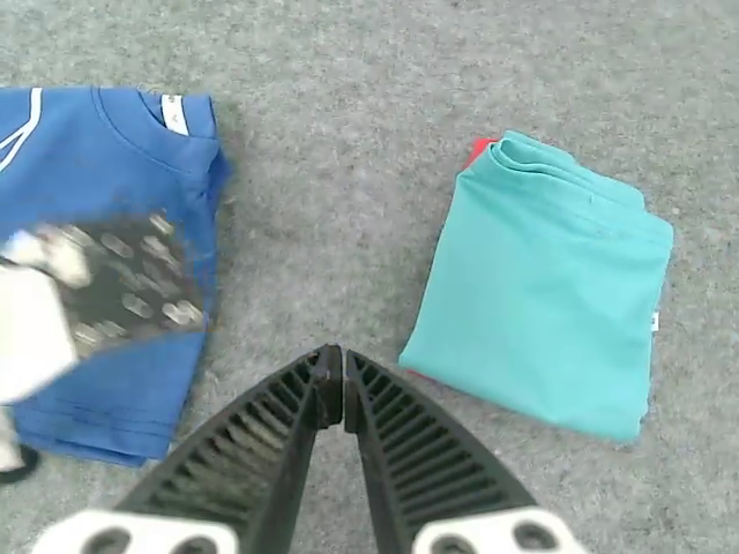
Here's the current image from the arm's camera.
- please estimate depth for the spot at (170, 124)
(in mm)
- approx. 299 mm
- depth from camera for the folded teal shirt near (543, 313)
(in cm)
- approx. 31.0 cm
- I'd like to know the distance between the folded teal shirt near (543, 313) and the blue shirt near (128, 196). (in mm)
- approx. 246 mm
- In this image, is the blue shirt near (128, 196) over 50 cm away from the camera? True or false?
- false
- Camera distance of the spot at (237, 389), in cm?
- approx. 30.0 cm
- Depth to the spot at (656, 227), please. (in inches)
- approx. 12.7 in
